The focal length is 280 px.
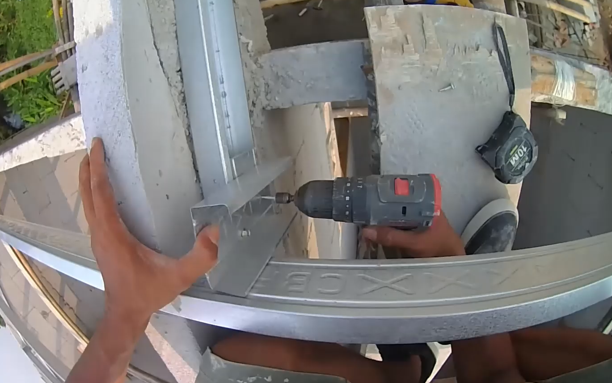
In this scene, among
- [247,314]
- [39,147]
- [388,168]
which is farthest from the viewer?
[39,147]

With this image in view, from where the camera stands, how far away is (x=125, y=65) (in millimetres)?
166

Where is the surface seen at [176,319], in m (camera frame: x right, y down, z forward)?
(-0.125, 0.130, 0.232)

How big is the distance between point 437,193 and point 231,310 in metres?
0.213

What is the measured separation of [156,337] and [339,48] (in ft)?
1.509

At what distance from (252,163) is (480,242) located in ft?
1.154

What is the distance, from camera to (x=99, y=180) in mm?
172

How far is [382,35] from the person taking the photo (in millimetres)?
280

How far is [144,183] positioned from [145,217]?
1.16 inches

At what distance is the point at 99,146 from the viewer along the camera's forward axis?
182mm

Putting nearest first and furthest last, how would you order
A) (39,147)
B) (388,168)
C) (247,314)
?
(247,314) < (388,168) < (39,147)

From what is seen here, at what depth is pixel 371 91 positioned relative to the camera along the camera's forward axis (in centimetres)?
34.8

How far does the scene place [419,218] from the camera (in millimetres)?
253

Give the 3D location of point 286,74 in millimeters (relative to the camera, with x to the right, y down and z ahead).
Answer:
(-27, -181, 398)

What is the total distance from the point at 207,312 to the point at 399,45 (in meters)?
0.350

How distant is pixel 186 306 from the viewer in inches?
8.42

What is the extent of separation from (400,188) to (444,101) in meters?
0.154

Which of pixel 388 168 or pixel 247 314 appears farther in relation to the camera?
pixel 388 168

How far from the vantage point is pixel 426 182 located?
0.251 metres

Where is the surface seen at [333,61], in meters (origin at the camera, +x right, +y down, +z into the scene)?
(0.047, -0.193, 0.378)

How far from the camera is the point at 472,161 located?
0.340 m
